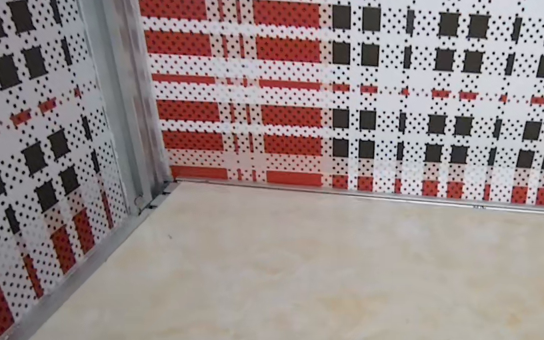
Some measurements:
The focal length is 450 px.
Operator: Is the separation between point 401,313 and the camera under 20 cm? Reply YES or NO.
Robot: NO.
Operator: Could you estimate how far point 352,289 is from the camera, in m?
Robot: About 0.353 m.
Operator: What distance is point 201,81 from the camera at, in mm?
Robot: About 518 mm.
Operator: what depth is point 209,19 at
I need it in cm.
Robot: About 48.9 cm.
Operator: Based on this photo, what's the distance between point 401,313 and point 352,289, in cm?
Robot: About 4.6 cm.
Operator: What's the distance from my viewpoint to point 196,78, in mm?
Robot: About 518 mm.
